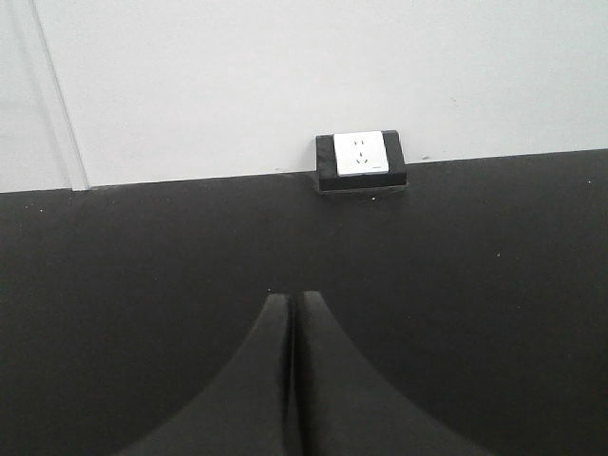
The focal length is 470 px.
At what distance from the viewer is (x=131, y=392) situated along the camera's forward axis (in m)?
0.437

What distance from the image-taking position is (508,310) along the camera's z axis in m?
0.501

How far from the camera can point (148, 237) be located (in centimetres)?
68.6

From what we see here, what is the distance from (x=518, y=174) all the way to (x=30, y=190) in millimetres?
855

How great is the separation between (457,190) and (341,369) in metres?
0.722

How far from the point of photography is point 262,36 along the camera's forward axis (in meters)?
0.745

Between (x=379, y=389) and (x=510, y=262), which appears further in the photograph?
(x=510, y=262)

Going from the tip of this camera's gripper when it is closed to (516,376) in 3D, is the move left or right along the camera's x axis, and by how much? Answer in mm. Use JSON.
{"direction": "right", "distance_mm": 202}

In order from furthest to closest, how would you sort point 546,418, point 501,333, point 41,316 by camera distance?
point 41,316 > point 501,333 > point 546,418

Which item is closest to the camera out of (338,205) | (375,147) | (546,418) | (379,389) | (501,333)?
(379,389)

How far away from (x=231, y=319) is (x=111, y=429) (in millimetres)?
157

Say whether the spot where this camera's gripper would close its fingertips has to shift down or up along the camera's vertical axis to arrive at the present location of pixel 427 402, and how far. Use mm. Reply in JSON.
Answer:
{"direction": "down", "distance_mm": 139}

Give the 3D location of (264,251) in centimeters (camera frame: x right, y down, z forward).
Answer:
(-3.8, 6.0, 63.3)

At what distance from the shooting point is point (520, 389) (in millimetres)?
413

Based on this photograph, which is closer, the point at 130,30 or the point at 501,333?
the point at 501,333

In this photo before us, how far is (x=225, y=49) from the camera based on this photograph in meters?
0.754

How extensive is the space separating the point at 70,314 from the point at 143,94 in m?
0.395

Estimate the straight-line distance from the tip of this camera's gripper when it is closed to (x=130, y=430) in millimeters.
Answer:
352

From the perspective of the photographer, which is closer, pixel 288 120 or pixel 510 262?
pixel 510 262

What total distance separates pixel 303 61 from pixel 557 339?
0.536 m

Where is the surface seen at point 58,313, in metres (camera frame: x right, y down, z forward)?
(-0.271, 0.123, 0.545)

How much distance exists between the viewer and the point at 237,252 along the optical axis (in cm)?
63.5

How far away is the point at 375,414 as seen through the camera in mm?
66

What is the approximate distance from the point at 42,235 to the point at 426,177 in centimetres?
62.1

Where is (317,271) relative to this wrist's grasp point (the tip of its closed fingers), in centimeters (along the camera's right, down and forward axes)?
(3.1, 5.0, 46.5)

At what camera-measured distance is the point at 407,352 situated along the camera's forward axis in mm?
458

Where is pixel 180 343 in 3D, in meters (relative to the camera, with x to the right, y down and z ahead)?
(-0.116, 0.142, 0.489)
